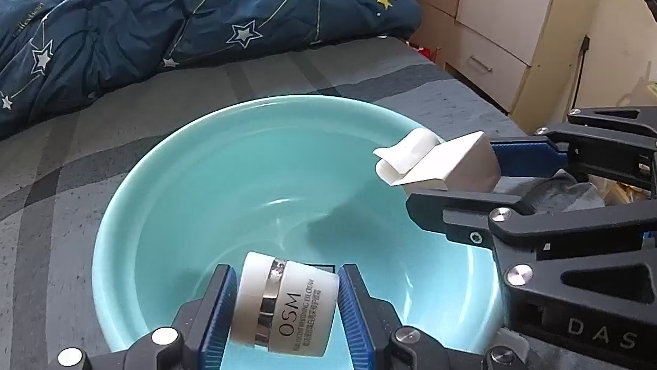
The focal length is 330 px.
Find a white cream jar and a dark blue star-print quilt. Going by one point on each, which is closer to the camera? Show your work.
White cream jar: pixel (284, 312), depth ≈ 10.4 cm
Dark blue star-print quilt: pixel (131, 26), depth ≈ 43.8 cm
Compare the depths: 10.4 < 43.8
Closer to the camera: white cream jar
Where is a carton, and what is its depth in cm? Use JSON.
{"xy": [443, 163], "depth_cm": 12.6}
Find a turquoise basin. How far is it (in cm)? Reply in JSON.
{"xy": [142, 195], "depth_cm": 23.0}
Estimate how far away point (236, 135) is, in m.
0.283
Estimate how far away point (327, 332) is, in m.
0.105
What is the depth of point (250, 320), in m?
0.104
